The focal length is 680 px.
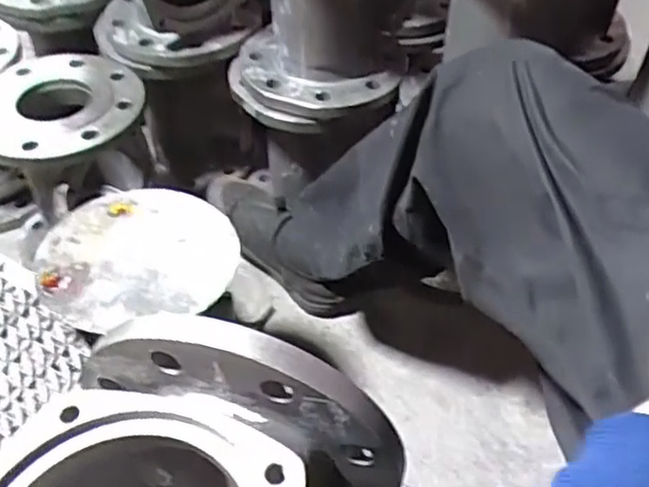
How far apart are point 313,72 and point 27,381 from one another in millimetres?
432

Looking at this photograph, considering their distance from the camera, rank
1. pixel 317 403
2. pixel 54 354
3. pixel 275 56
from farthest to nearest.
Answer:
pixel 275 56
pixel 54 354
pixel 317 403

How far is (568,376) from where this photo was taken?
438mm

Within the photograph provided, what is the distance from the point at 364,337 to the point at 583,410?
0.42 m

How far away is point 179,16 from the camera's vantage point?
774 millimetres

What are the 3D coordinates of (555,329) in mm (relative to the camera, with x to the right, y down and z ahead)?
(148, 55, 437)

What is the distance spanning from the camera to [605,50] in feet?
2.75

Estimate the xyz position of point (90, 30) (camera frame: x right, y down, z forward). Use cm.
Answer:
(-30.1, -27.5, 87.9)

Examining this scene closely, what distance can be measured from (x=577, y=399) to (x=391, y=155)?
10.81 inches

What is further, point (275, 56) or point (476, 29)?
point (275, 56)

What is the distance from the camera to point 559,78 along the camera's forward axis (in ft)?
1.48

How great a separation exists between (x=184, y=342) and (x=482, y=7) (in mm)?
479

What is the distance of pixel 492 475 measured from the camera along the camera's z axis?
718mm

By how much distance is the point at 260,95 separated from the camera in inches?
30.22

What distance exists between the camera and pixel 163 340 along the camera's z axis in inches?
13.48

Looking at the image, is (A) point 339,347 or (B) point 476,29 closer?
(B) point 476,29

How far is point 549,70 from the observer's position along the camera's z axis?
0.46 m

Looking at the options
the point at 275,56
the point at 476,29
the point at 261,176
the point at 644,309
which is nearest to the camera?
the point at 644,309

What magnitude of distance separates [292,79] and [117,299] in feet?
1.14

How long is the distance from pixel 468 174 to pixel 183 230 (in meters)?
0.27

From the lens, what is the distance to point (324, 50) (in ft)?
2.44

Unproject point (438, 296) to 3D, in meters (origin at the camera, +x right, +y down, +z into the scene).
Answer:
(0.144, 0.068, 0.866)

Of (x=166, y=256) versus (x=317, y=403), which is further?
(x=166, y=256)
